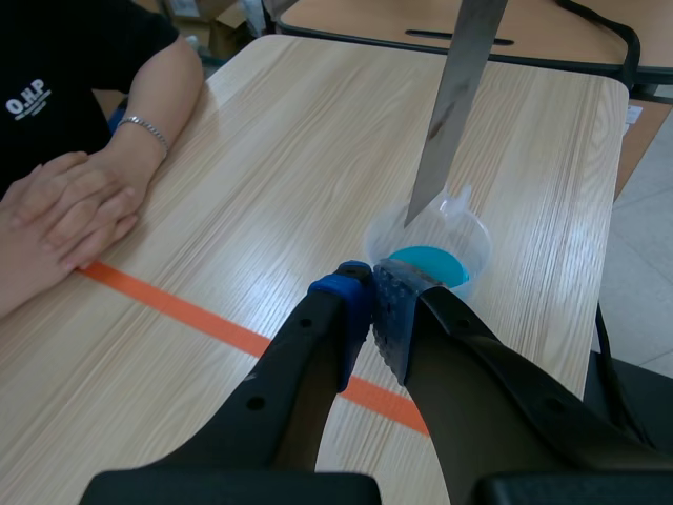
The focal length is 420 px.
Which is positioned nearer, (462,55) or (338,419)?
(462,55)

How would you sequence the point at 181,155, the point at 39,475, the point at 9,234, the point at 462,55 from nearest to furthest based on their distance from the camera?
the point at 462,55 → the point at 39,475 → the point at 9,234 → the point at 181,155

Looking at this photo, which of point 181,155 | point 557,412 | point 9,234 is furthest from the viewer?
point 181,155

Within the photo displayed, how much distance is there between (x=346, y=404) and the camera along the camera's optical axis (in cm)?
32.7

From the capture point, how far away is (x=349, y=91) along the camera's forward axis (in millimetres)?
601

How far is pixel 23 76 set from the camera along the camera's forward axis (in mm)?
473

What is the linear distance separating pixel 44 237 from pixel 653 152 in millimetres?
1829

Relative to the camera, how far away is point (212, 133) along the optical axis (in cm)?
57.1

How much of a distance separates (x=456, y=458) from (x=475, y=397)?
17 millimetres

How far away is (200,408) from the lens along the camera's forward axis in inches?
13.28

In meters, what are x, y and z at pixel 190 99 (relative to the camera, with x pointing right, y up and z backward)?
(-0.216, 0.233, -0.596)

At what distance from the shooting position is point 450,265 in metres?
0.360

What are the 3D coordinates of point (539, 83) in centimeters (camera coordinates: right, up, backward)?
(27.7, 24.6, -56.9)

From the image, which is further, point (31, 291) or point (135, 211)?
point (135, 211)

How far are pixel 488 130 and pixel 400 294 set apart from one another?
48.1 cm

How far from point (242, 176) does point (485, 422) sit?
478mm

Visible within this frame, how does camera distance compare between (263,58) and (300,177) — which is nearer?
(300,177)

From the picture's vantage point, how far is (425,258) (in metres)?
0.373

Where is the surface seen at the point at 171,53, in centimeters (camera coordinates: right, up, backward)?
(-24.2, 29.8, -58.8)

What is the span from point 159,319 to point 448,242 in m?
0.278

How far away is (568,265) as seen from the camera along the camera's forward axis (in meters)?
0.387

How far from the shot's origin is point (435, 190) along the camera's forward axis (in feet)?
0.844

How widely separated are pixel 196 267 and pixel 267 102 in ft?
0.985
